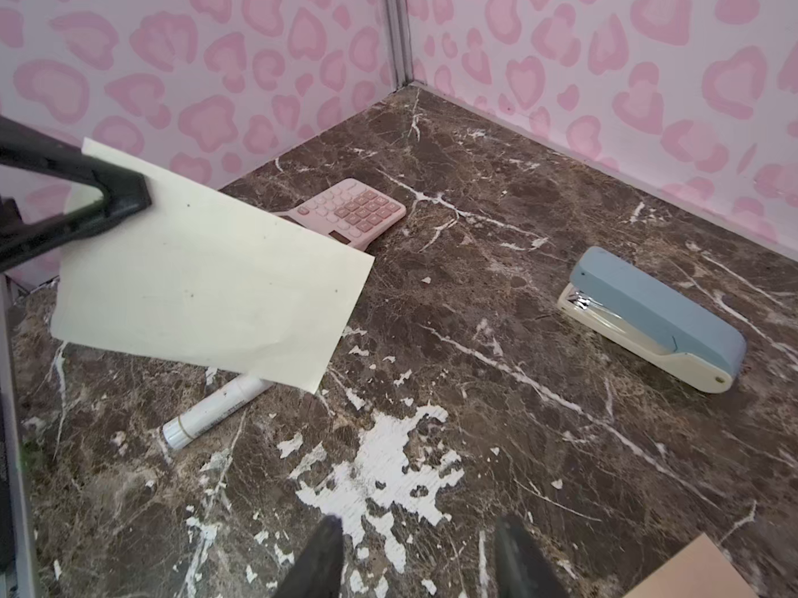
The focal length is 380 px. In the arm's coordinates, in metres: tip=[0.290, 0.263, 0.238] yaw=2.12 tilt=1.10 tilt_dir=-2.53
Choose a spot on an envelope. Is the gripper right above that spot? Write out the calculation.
Envelope: pixel (695, 588)
Where the gripper would land: (453, 557)
Error right in the picture ≈ 0.161 m
Error up in the picture ≈ -0.020 m
Picture right, in the arm's axes = (cos(yaw), sin(yaw)) = (cos(2.12), sin(2.12)) = (-0.522, 0.853)
Picture up, in the arm's axes = (-sin(yaw), cos(yaw)) = (-0.853, -0.522)
Move = error right × picture right + error up × picture up = 0.161 × (-0.522, 0.853) + (-0.020) × (-0.853, -0.522) = (-0.067, 0.148) m
Target = tip + move = (0.290, 0.263) + (-0.067, 0.148) = (0.223, 0.411) m
Distance to move = √((-0.067)² + 0.148²) = 0.162 m
Lined up (within 0.02 m)? 0.162 ≥ 0.02, so no
